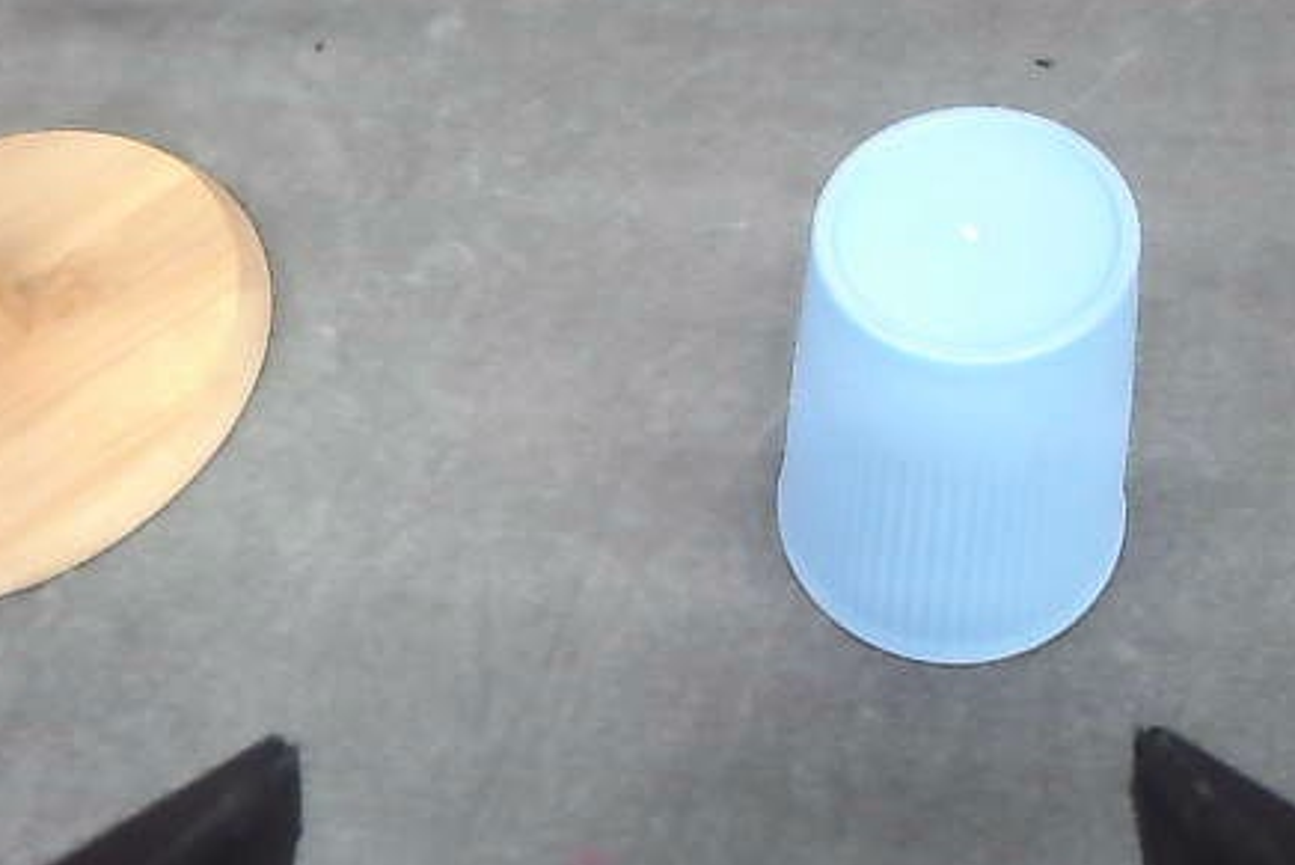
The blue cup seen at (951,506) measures 6.4 centimetres across.
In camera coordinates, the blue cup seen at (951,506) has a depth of 25.8 centimetres.
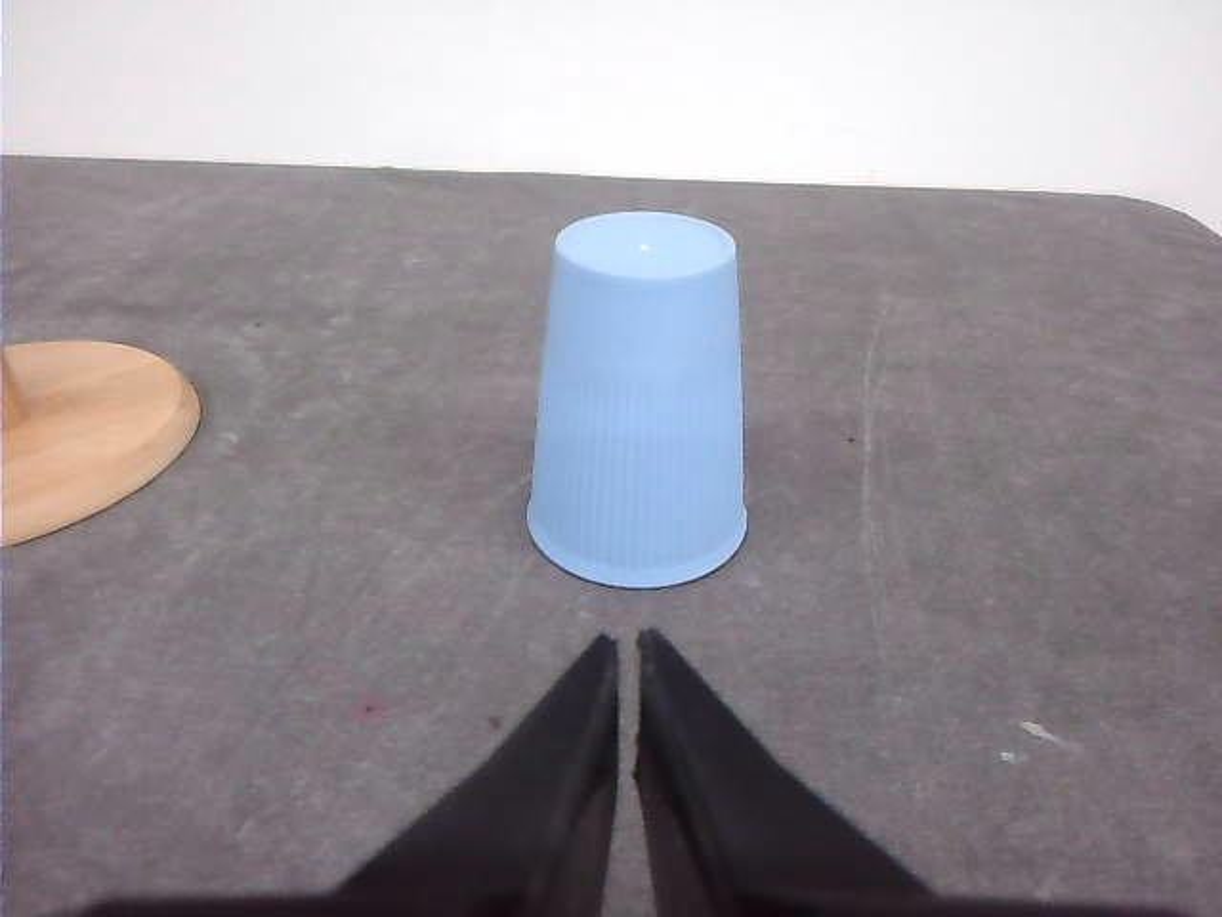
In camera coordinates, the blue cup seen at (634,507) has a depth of 28.2 centimetres.
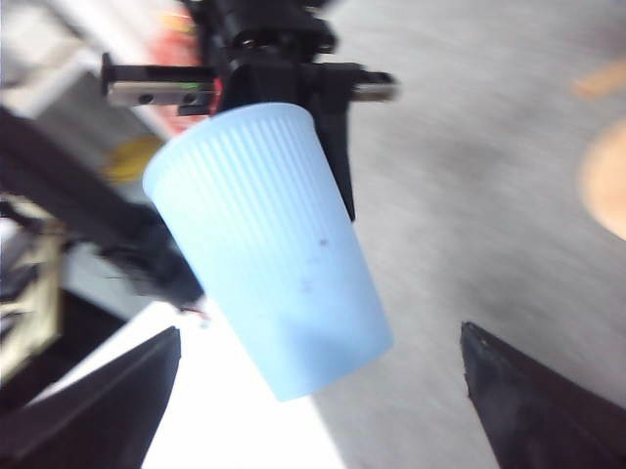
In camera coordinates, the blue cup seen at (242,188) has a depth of 15.9 centimetres.
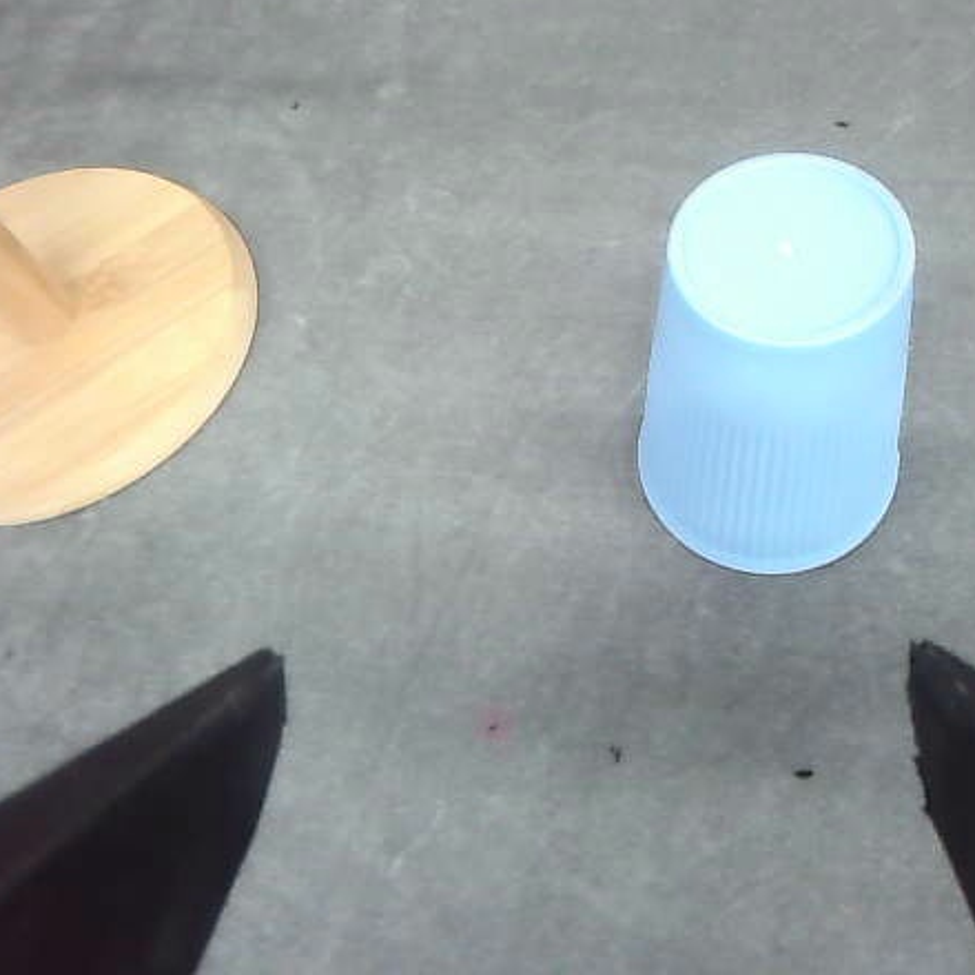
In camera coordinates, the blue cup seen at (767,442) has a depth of 25.0 centimetres.
